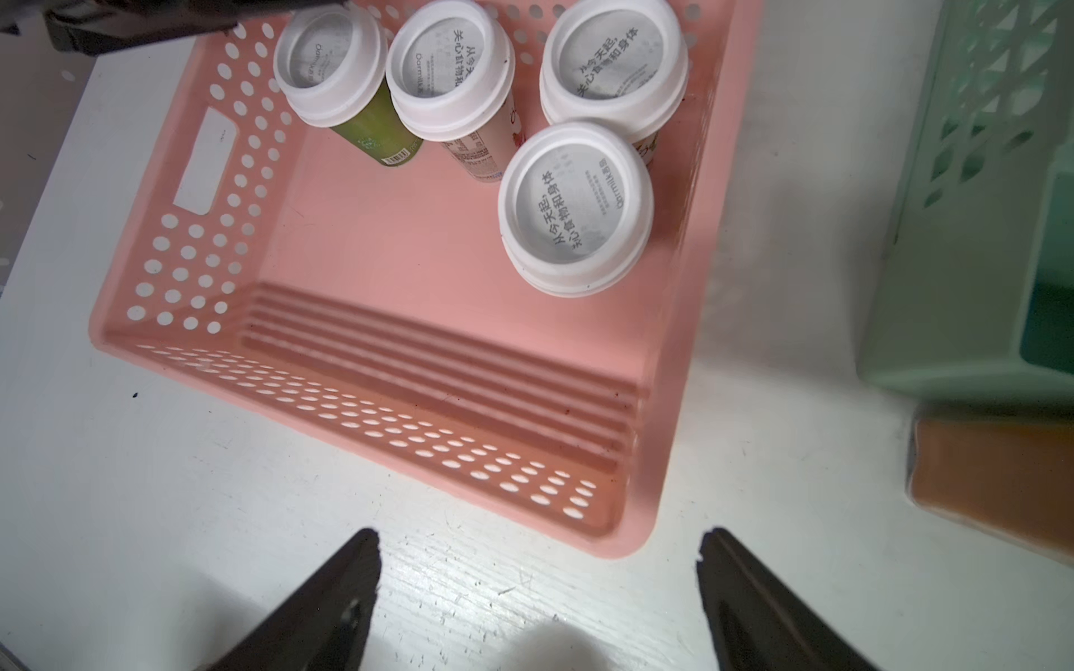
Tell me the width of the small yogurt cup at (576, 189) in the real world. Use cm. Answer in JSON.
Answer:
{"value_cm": 6.8}
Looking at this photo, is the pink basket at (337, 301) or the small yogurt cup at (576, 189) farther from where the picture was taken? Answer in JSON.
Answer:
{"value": "pink basket"}
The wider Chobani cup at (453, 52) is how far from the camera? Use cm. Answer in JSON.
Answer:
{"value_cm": 20.4}
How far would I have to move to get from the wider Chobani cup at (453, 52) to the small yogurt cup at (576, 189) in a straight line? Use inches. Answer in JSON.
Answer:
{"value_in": 4.3}
